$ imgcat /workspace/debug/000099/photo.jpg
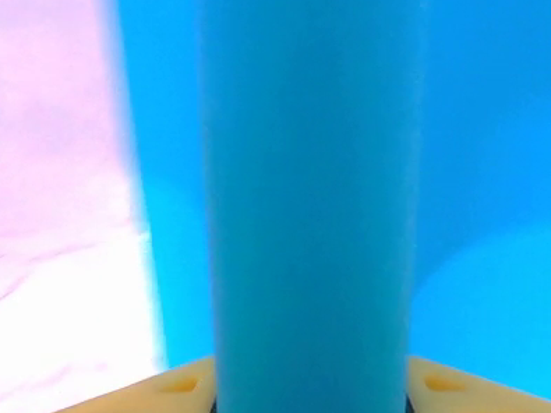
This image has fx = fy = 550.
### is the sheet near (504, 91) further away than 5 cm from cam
yes

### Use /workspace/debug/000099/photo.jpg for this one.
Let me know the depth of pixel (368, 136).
That's 4.7 cm.

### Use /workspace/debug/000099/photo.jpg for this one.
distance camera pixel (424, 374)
8.1 cm.

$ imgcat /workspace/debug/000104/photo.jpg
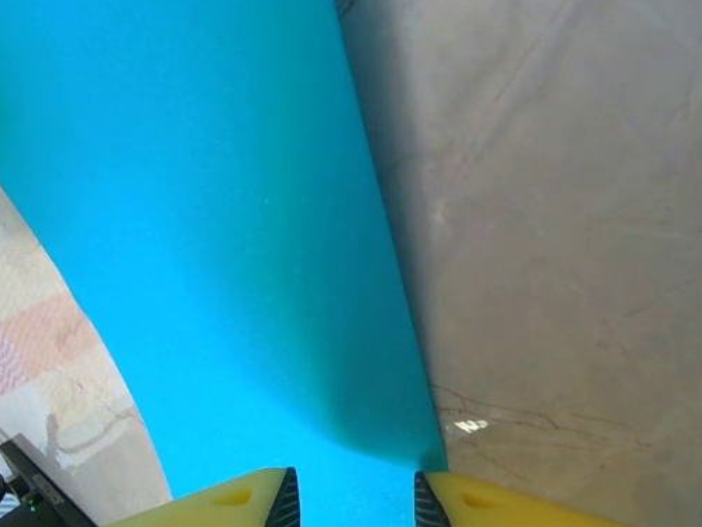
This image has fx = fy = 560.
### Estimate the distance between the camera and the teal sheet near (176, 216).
I'd estimate 10.2 cm.

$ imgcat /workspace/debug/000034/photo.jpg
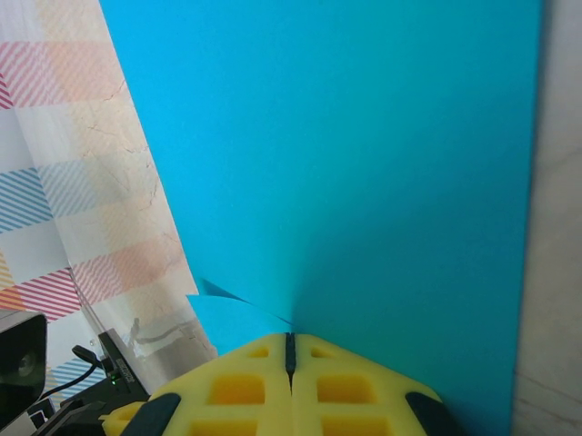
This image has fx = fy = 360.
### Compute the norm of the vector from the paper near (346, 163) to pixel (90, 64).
14.9 cm

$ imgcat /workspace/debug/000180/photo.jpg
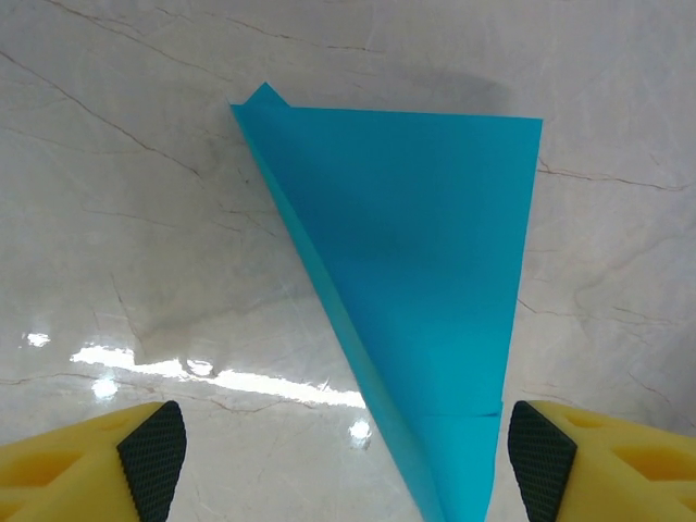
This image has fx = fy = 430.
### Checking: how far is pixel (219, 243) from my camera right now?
Around 12.6 cm.

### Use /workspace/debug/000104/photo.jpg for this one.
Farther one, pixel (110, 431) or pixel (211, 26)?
It would be pixel (110, 431).

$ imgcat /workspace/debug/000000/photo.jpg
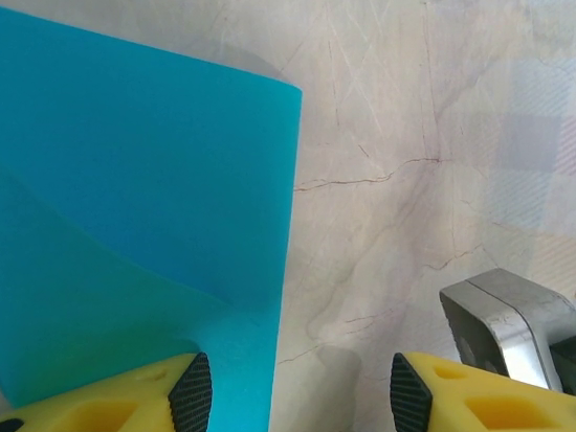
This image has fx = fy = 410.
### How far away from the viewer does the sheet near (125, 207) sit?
About 7.5 cm.

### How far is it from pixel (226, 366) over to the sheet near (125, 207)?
Close to 4.8 cm.

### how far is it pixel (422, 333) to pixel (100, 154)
Straight line: 16.3 cm.

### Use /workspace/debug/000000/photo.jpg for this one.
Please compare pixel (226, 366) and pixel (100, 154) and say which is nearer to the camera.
Pixel (100, 154) is closer to the camera.

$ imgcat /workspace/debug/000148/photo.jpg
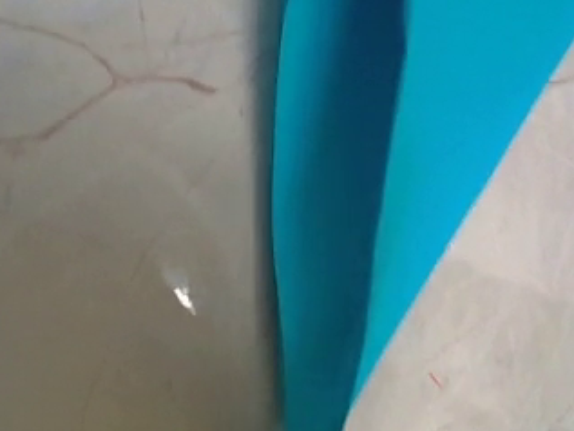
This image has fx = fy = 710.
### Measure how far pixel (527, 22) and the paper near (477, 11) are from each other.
About 1.3 cm apart.

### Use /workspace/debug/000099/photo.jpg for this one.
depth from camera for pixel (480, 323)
12.5 cm from the camera.

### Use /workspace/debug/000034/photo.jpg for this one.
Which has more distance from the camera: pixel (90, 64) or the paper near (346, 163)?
Pixel (90, 64) is deeper.

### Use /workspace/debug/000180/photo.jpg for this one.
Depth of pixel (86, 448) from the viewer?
Close to 6.9 cm.

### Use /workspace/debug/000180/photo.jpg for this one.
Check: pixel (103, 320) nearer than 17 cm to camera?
yes

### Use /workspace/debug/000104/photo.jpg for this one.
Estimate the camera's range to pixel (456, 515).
Roughly 7.0 cm from the viewpoint.

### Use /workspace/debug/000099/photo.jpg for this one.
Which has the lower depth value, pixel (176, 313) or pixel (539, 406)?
Pixel (539, 406) is the nearer one.

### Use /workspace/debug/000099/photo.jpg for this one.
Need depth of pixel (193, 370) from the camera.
I'd say 8.4 cm.

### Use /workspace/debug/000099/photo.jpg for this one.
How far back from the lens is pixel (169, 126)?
11.9 cm or so.

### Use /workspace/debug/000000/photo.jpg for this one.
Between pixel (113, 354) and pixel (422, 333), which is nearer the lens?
I'd say pixel (113, 354).

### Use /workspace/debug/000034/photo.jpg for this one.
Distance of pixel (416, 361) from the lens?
The depth is 6.4 cm.

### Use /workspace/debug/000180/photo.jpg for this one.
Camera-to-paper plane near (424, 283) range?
It's roughly 14.2 cm from the lens.

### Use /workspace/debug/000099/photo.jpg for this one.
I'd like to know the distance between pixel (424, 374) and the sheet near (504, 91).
Just about 5.6 cm.

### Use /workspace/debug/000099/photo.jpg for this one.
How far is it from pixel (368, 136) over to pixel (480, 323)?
Around 9.3 cm, point to point.

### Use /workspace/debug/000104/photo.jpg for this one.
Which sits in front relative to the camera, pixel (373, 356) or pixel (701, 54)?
Going with pixel (701, 54).

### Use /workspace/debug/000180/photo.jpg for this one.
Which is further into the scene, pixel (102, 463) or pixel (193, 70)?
Pixel (193, 70) is further.

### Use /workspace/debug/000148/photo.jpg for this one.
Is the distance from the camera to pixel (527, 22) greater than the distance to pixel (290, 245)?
yes

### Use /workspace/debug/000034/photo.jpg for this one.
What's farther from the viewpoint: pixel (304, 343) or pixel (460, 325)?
Pixel (304, 343), by depth.

